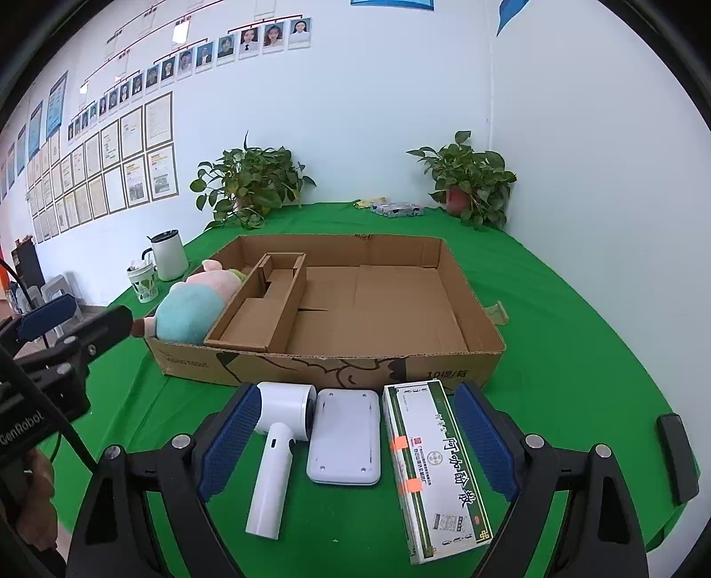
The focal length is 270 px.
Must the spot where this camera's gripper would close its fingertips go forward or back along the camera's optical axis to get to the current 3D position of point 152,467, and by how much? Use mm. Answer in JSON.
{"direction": "back", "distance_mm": 75}

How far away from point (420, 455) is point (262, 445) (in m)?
0.152

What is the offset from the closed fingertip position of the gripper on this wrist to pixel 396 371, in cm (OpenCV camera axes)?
(4.1, 3.1, 14.0)

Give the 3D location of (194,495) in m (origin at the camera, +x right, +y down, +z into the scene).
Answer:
(-0.040, 0.047, 0.047)

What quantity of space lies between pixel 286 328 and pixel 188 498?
0.321m

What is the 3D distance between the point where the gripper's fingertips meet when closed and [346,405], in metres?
0.150

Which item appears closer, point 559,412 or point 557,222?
point 559,412

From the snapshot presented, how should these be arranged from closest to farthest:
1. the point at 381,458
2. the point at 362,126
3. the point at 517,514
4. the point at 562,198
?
the point at 517,514 → the point at 381,458 → the point at 562,198 → the point at 362,126

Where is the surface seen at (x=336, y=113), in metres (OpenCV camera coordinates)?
(-0.078, -0.819, 0.967)

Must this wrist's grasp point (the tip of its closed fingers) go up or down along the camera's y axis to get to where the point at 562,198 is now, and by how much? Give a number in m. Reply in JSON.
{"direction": "up", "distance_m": 0.304}

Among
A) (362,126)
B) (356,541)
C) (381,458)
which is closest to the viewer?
(356,541)

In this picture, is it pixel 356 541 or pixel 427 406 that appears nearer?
pixel 356 541

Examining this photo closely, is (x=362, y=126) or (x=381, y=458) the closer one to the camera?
(x=381, y=458)

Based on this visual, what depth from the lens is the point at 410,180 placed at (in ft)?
3.701

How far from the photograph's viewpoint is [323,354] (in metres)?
0.345

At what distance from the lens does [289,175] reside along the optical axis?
1.097 meters

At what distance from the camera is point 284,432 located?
216 millimetres

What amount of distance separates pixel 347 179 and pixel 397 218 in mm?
368

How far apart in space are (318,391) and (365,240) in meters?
0.338

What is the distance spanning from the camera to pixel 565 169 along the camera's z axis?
0.469 m

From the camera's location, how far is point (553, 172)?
519 mm

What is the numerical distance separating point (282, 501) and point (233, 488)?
0.058 m

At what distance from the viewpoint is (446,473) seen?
179 millimetres

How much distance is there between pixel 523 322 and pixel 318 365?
36.0cm

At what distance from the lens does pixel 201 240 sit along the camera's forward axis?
0.773 meters

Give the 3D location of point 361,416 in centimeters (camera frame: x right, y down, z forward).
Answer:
(0.7, 10.9, 25.4)

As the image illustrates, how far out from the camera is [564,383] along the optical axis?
28.9 cm
